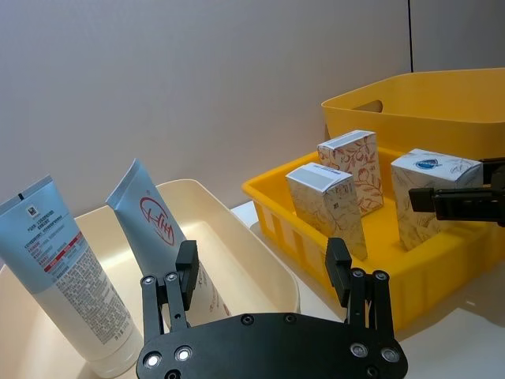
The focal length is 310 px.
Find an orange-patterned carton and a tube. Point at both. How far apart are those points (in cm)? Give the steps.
Orange-patterned carton: pixel (349, 153), depth ≈ 35.7 cm
Tube: pixel (44, 248), depth ≈ 22.6 cm
Offset in the image plane ≈ 27.8 cm
Depth offset = 35.7 - 22.6 = 13.1 cm
Total distance = √(offset in the image plane² + depth offset²) = √(27.8² + 13.1²) = 30.7 cm
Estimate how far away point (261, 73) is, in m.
0.467
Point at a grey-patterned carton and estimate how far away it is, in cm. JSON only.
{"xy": [421, 169], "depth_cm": 25.6}
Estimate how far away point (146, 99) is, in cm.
42.0
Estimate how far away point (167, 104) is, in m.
0.432
